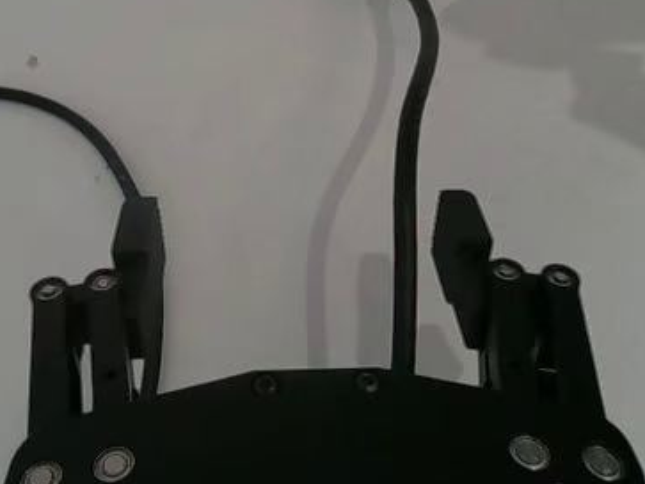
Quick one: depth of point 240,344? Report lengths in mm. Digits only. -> 244
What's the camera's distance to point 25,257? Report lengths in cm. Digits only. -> 27.7
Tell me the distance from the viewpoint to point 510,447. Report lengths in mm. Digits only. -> 109
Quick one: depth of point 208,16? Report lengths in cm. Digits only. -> 29.4
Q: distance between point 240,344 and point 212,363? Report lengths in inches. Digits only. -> 0.5
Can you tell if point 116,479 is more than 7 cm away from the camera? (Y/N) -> Y
